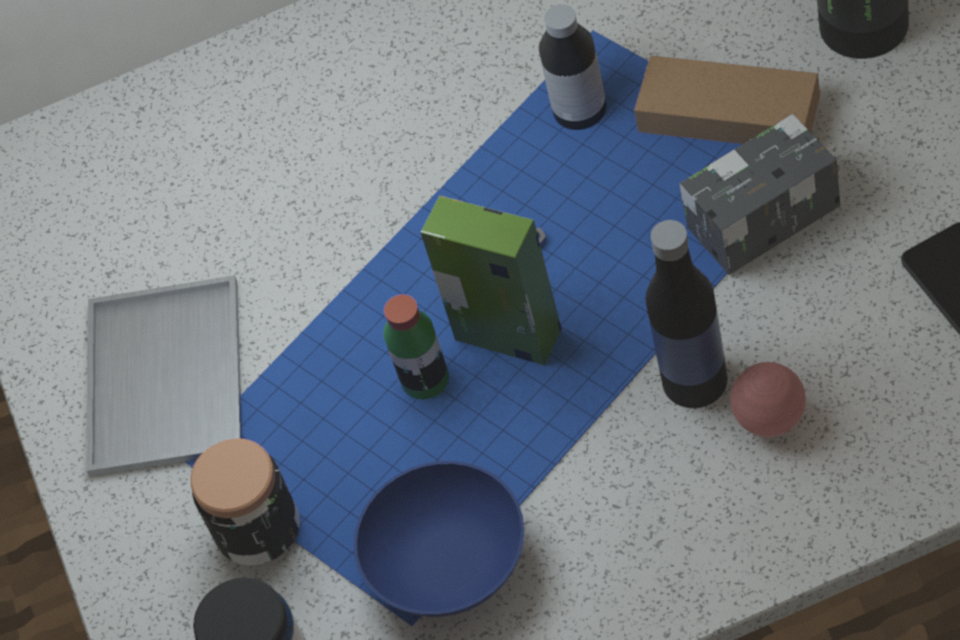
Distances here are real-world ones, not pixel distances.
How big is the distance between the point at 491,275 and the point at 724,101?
1.112ft

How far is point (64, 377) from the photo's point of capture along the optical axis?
7.912 feet

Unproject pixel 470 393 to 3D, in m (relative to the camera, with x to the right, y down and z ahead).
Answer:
(-0.009, 0.068, 2.322)

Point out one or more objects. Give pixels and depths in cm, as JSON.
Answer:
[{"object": "tray", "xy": [162, 375], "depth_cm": 238.7}]

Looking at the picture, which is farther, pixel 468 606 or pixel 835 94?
pixel 835 94

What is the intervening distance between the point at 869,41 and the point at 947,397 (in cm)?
39.5

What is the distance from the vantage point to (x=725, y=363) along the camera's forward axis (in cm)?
226.7

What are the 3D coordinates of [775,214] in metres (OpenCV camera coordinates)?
(0.271, -0.097, 2.316)

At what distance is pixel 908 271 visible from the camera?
7.592 ft

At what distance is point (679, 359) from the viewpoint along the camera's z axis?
2.21 metres

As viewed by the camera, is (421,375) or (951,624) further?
(951,624)

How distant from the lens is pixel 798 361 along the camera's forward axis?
2286mm

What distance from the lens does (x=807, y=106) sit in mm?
2394

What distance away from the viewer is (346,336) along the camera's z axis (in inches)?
93.72

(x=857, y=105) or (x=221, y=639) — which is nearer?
(x=221, y=639)

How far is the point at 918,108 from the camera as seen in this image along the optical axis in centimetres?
241.8

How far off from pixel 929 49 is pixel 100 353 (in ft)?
2.80

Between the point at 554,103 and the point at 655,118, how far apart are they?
0.10 m
